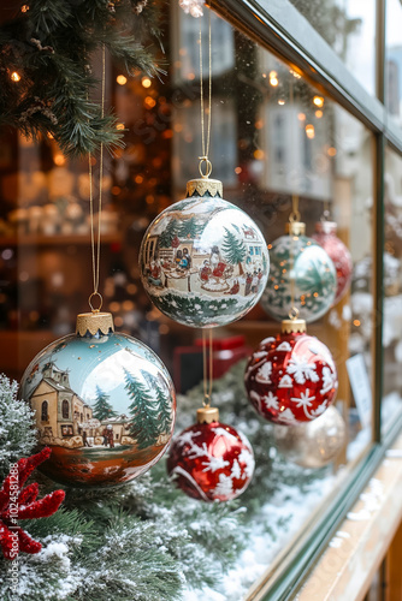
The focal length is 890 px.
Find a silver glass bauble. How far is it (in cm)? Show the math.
Pixel: (204, 259)
Edges: (197, 179), (208, 326)
Apparent span = sqrt((208 - 197)^2 + (326 - 179)^2) = 147 px
Physical span: about 10.3 cm
Distance = focal length * physical span / apparent span = 890 * 10.3 / 147 = 62.4 cm
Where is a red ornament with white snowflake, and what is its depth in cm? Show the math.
Pixel: (291, 376)
Edges: (284, 424), (299, 320)
Apparent span = sqrt((299 - 284)^2 + (424 - 320)^2) = 105 px
Physical span: about 8.9 cm
Distance = focal length * physical span / apparent span = 890 * 8.9 / 105 = 75.4 cm
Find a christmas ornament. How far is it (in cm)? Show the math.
Pixel: (100, 404)
Edges: (83, 314), (114, 483)
Apparent span = sqrt((114 - 83)^2 + (483 - 314)^2) = 172 px
Physical span: about 11.2 cm
Distance = focal length * physical span / apparent span = 890 * 11.2 / 172 = 58.0 cm
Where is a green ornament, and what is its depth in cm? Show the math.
Pixel: (303, 278)
Edges: (299, 234), (301, 319)
Apparent span = sqrt((301 - 299)^2 + (319 - 234)^2) = 85 px
Physical span: about 7.7 cm
Distance = focal length * physical span / apparent span = 890 * 7.7 / 85 = 80.6 cm
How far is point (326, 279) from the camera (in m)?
0.816
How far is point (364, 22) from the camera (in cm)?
111.2
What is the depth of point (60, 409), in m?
0.574
